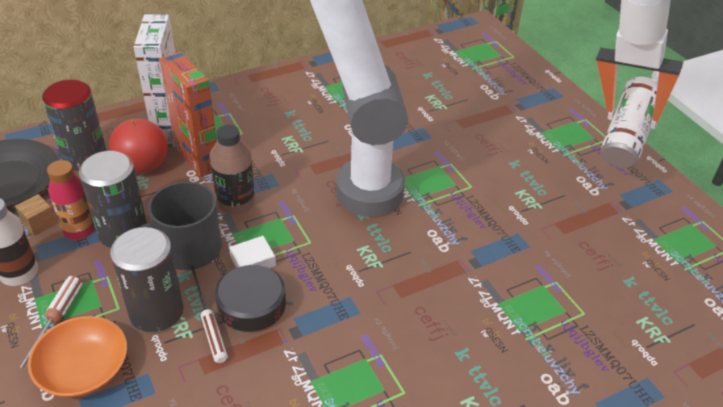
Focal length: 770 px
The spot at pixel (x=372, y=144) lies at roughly 99.5 cm from the camera.
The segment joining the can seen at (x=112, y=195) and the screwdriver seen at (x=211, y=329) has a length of 21.0 cm.
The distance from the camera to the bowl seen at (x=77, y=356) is 89.4 cm.
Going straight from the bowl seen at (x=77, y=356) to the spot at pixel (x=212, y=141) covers 35.8 cm.
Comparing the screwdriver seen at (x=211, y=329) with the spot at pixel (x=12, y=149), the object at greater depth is the spot at pixel (x=12, y=149).
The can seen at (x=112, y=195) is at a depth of 95.1 cm.
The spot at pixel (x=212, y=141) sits 110.1 cm from the camera.
